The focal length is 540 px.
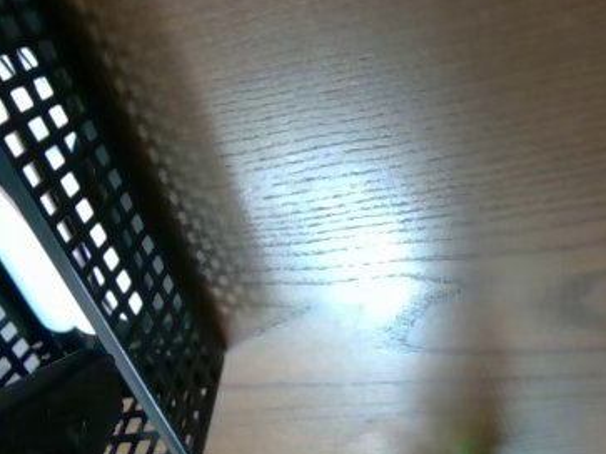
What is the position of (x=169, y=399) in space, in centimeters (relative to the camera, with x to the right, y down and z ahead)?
(-6.0, 8.0, 26.3)

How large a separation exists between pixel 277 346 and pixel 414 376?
0.278 ft

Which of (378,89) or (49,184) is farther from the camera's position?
(378,89)

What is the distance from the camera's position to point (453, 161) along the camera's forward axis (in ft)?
0.824

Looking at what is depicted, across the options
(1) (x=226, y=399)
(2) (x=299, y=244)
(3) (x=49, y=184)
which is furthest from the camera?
(1) (x=226, y=399)

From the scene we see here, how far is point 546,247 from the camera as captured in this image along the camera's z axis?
0.266 m

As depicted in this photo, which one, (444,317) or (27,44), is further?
(444,317)

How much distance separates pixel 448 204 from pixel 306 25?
109 mm

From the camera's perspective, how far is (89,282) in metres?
0.218

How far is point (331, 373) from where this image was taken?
337mm

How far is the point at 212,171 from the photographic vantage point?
27.8 centimetres

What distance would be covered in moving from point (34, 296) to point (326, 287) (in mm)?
164

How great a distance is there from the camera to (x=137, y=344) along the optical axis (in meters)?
0.249

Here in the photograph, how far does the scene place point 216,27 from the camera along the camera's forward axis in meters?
0.240

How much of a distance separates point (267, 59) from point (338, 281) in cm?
12.5

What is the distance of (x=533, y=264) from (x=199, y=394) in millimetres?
186

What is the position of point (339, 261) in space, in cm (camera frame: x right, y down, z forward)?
(2.1, 1.8, 29.3)

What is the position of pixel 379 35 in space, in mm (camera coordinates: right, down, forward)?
(33, -82, 228)

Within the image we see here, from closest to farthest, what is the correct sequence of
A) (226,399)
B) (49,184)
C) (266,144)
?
(49,184)
(266,144)
(226,399)

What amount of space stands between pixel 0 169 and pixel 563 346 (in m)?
0.283

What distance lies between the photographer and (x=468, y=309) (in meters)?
0.294

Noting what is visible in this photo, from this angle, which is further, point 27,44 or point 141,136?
point 141,136

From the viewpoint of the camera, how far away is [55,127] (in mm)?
227
